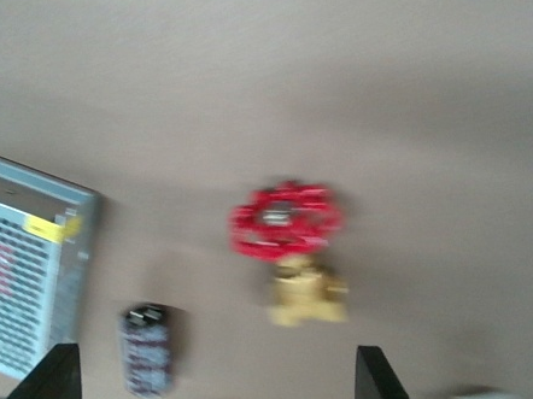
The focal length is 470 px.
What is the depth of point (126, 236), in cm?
27.5
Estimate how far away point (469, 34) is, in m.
0.207
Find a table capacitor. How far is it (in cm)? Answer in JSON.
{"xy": [150, 348], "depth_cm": 26.2}
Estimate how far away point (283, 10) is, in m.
0.220
